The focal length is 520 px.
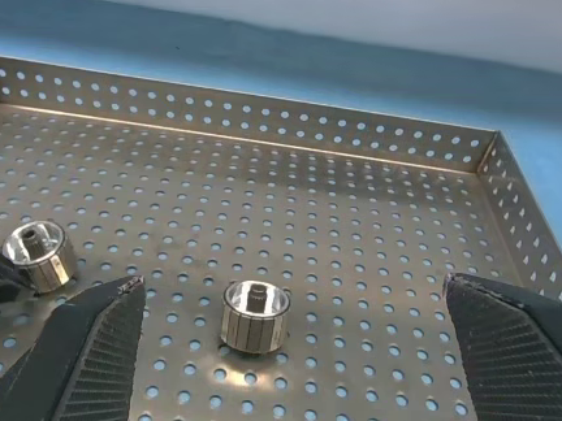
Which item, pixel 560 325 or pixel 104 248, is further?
pixel 104 248

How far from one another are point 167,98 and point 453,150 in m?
0.232

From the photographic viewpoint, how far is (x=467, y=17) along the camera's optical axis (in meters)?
0.598

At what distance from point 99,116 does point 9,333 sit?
0.220 meters

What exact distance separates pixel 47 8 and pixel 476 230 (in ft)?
1.658

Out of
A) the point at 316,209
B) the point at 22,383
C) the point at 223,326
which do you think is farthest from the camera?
the point at 316,209

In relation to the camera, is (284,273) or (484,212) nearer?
(284,273)

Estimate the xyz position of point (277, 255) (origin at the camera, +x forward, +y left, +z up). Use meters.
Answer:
(0.328, 0.003, -0.029)

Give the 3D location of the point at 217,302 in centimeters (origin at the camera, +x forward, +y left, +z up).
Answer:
(29.1, 3.6, -5.2)

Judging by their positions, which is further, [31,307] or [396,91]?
[396,91]

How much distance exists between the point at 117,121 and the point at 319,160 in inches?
6.62

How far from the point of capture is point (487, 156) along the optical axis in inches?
16.79

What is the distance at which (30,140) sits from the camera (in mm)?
381

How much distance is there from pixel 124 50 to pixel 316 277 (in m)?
0.336

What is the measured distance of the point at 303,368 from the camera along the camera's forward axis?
265 millimetres

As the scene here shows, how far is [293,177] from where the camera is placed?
398mm

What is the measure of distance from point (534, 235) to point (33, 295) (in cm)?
30.7

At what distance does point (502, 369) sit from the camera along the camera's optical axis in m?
0.085

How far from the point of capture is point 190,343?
10.50 inches

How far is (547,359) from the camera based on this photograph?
74 millimetres

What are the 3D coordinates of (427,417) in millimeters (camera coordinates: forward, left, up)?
(255, -72, -102)

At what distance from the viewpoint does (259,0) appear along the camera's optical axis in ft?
1.952

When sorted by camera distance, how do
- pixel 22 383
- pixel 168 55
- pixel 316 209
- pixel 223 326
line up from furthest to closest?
1. pixel 168 55
2. pixel 316 209
3. pixel 223 326
4. pixel 22 383
